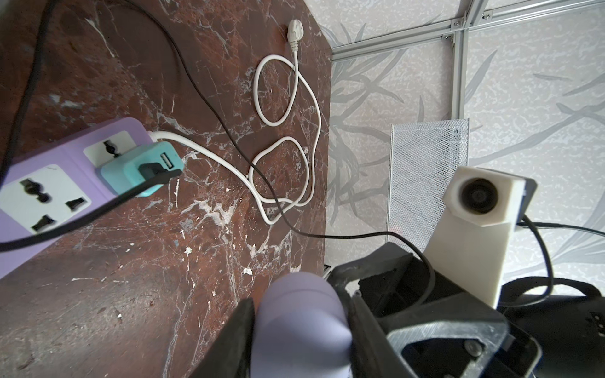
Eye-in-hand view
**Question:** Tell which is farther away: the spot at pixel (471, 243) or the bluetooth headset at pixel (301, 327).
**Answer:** The spot at pixel (471, 243).

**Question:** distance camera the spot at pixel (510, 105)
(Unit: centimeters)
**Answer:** Approximately 57.1 centimetres.

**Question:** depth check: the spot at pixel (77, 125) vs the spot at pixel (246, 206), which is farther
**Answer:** The spot at pixel (246, 206).

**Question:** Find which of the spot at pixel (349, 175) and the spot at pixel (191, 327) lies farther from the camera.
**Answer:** The spot at pixel (349, 175).

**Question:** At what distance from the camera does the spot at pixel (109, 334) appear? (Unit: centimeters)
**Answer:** Approximately 19.9 centimetres.

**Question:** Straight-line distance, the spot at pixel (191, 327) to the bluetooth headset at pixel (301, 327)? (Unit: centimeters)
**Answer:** Approximately 27.8 centimetres.

